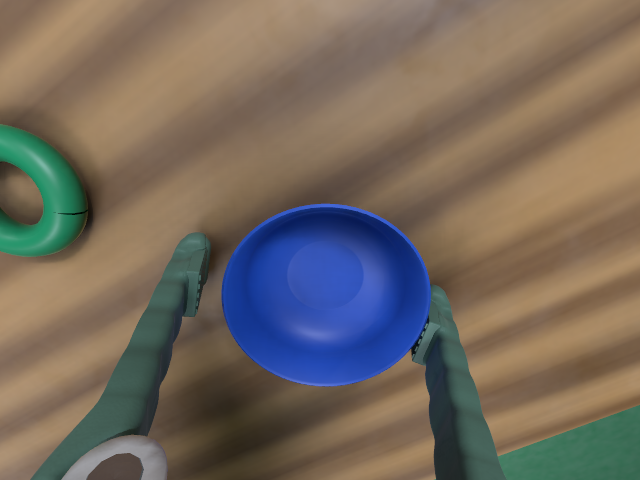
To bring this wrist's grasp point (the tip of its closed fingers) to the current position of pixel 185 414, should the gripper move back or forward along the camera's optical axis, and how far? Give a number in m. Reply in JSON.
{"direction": "forward", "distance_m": 0.039}

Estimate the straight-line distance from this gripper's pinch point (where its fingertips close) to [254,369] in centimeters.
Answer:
8.1

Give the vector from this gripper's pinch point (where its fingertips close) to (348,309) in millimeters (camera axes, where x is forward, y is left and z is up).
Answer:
(-2, -21, -16)

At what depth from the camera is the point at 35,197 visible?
16.0 cm

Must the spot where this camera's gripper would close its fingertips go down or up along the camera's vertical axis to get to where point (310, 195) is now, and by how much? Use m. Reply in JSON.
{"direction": "up", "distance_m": 0.050}

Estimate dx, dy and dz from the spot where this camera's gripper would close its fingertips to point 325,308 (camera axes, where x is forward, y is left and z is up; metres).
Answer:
(-0.001, -0.007, -0.016)

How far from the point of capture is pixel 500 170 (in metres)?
0.15

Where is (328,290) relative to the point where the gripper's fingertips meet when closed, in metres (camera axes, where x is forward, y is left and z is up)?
(-0.005, -0.009, -0.004)

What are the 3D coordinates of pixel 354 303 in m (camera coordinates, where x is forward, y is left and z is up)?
(0.171, -0.021, -0.038)

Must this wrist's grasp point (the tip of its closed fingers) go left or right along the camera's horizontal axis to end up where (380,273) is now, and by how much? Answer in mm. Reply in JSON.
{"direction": "right", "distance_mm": 38}

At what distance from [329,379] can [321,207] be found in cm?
9.6

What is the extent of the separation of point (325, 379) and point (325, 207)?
96 mm

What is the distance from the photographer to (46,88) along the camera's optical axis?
0.14 metres

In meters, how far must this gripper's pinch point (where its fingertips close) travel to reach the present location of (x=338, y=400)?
0.10

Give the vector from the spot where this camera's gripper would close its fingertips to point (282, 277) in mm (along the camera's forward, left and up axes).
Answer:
(-9, 18, 4)

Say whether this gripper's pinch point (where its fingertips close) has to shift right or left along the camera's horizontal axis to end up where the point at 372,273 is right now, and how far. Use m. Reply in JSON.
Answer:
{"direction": "right", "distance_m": 0.034}

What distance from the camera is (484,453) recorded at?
0.08m

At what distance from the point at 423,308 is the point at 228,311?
9.5 centimetres

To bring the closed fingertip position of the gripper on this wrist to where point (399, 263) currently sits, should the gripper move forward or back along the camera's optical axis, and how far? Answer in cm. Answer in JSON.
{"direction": "back", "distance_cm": 2.5}

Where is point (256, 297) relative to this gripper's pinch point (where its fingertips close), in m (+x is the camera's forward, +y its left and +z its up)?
(-0.014, 0.032, -0.007)
